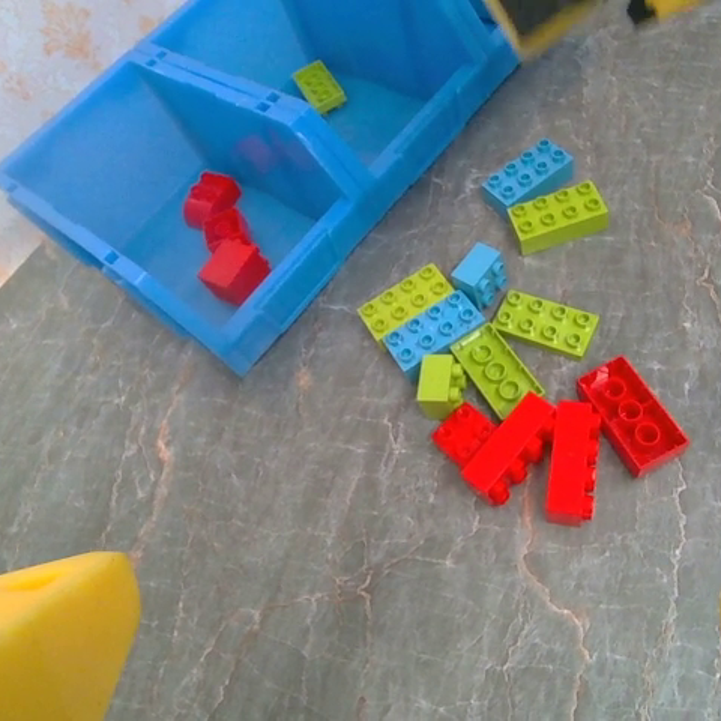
Q: If the photo is flipped horizontally, on which side of the small red studded plastic brick located at [640, 428] would the long red studded plastic brick located at [496, 466] appear: right or left?
A: Right
Q: Counting pixel columns from the left edge, does the blue bin located at [203, 98] come before the middle column?
A: Yes
Q: Which side of the long red studded plastic brick located at [496, 466] is the midpoint between the long red studded plastic brick located at [496, 466] and the small red studded plastic brick located at [640, 428], left or right?
A: Right
